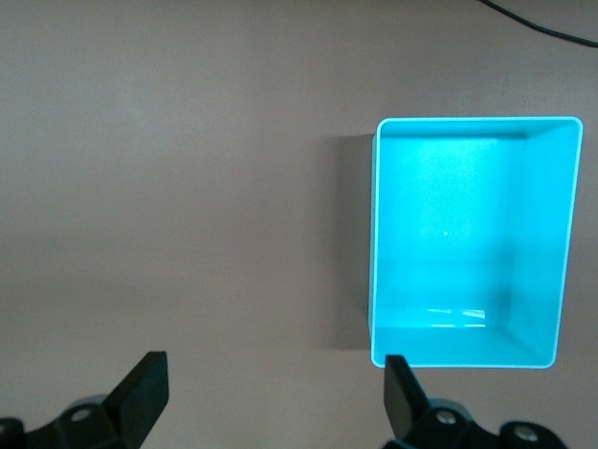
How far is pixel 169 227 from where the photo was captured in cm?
57.5

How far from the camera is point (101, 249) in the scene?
586mm

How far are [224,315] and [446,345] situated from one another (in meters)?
0.340

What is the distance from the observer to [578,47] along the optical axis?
1.657ft

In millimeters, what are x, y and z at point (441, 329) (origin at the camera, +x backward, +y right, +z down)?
(-572, 223, 164)

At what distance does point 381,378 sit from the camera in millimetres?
598

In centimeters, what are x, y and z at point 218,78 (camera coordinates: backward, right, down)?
(-53.6, -11.6, -21.0)

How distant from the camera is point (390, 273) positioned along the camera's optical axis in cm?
56.9

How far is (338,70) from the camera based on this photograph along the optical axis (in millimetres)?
526

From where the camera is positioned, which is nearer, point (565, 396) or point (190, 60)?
point (190, 60)

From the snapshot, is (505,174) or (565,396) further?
(565,396)

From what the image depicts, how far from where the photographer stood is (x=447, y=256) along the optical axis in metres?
0.560

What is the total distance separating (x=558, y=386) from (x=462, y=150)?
0.414 m

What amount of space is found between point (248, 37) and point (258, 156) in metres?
0.166

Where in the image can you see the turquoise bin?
(376,244)

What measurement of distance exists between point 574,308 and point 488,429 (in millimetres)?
242

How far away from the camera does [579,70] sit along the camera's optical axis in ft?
1.672

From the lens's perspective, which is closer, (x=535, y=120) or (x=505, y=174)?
(x=535, y=120)
